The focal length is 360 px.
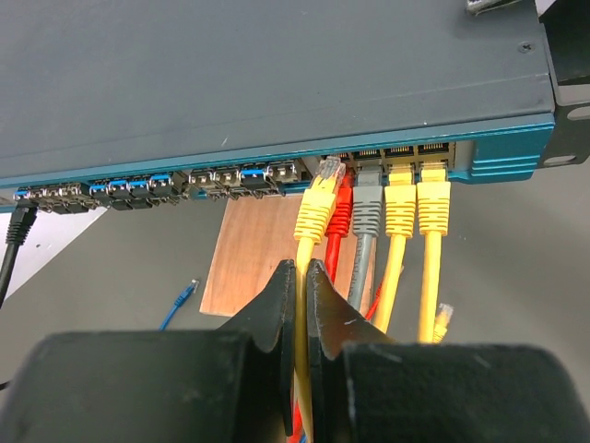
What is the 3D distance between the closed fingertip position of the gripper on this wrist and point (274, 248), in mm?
330

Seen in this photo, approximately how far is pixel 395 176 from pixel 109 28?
232mm

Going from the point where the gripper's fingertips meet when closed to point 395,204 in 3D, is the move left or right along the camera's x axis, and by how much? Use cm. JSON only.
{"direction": "right", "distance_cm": 4.0}

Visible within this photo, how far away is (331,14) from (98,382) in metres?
0.19

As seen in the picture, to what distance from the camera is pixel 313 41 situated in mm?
177

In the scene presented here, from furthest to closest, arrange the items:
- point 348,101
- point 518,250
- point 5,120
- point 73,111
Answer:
point 518,250, point 5,120, point 73,111, point 348,101

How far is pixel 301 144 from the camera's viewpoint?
15.6 centimetres

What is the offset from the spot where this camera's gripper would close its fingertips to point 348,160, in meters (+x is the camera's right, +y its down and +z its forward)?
(0.021, -0.047, 0.016)

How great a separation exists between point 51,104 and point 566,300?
0.47 m

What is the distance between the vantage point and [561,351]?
1.113ft

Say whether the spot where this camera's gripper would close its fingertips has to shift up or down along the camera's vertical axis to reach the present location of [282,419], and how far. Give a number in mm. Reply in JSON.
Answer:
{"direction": "down", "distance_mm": 19}

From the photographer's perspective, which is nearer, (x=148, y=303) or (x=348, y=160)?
(x=348, y=160)

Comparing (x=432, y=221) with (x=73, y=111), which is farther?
(x=73, y=111)

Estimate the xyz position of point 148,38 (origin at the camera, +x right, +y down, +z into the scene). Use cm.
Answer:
(-9.7, -11.8, 22.9)

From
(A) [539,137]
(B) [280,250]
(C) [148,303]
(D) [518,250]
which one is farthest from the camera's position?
(C) [148,303]

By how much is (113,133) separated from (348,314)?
0.18 metres

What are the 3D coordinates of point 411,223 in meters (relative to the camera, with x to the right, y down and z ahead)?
(0.047, 0.001, 0.151)

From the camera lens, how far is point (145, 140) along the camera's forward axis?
0.627 feet

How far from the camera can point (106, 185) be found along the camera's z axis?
0.20m

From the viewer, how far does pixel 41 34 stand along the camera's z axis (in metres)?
0.28

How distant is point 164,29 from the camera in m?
0.23

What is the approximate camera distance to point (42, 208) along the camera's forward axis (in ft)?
0.79

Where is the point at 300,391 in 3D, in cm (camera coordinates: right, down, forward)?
(0.0, 5.4, 11.5)

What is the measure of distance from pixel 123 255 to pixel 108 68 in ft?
1.35

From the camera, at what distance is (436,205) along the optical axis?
14.8 cm

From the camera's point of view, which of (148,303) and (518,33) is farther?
(148,303)

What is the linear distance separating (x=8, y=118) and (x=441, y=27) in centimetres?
28.3
